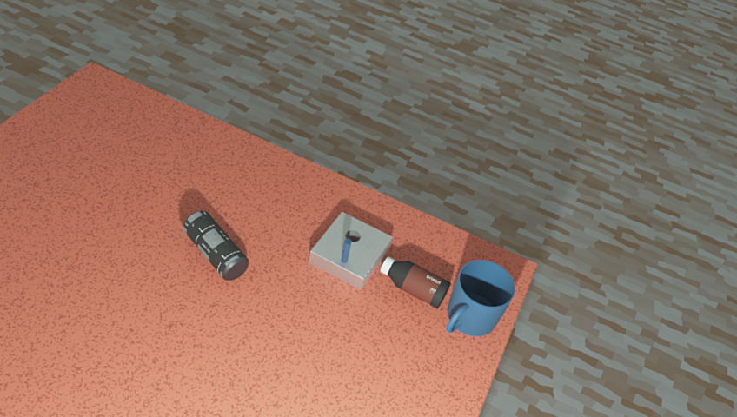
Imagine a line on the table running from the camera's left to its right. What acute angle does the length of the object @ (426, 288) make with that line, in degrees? 29
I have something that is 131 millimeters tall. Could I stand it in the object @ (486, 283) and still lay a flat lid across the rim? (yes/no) no
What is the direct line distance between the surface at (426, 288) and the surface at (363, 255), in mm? 127
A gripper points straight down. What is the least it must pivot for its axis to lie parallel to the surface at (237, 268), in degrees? 1
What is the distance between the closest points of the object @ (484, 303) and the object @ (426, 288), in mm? 8
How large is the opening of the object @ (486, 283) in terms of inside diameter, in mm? 92
